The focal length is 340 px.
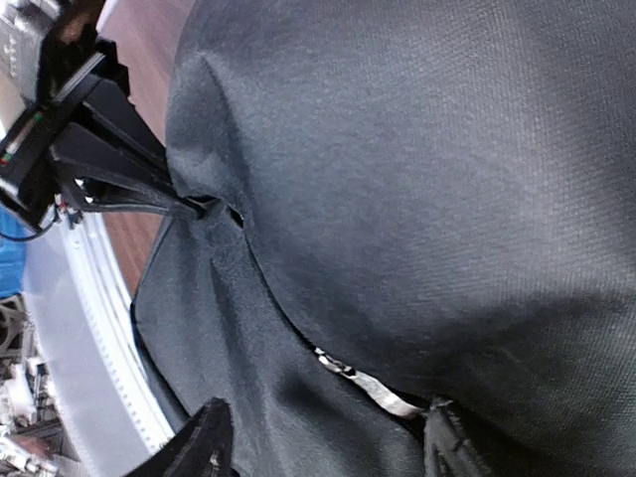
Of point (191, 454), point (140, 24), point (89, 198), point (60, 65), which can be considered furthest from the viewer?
point (140, 24)

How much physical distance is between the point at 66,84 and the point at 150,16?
0.872 ft

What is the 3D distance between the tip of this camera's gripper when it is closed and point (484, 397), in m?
0.05

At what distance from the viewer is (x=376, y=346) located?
3.93 inches

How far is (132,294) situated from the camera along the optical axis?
0.30 meters

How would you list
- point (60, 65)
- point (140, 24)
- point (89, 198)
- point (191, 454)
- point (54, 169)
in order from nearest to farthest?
1. point (191, 454)
2. point (60, 65)
3. point (54, 169)
4. point (89, 198)
5. point (140, 24)

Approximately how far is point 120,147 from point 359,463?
16.7 cm

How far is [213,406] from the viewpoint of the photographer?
8.4 centimetres

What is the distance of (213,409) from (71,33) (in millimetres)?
129

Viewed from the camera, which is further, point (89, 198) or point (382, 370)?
point (89, 198)

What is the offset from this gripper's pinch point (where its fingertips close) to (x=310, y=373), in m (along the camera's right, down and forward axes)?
(-0.006, -0.002, 0.029)

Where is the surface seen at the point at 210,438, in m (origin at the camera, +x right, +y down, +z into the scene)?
(-0.030, 0.054, 0.075)

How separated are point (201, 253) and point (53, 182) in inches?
3.41

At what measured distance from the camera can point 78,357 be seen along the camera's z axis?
0.40 metres

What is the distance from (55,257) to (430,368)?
582 mm

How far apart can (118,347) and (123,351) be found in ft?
0.04

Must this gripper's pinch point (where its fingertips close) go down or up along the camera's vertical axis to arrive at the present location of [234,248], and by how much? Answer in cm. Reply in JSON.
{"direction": "up", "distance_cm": 4.9}

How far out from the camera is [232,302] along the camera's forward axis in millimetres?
146

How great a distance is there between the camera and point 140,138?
13.6 centimetres

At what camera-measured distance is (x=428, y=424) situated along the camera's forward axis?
0.290 ft

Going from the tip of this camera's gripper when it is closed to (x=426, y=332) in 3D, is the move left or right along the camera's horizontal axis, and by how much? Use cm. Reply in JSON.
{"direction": "right", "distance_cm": 2.6}

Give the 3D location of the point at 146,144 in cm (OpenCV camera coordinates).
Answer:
(-8.2, -4.2, 13.7)

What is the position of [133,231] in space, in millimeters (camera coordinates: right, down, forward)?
(-183, -5, 290)

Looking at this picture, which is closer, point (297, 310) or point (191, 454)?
point (191, 454)

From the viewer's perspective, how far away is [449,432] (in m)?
0.07

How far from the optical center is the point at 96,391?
0.37 meters
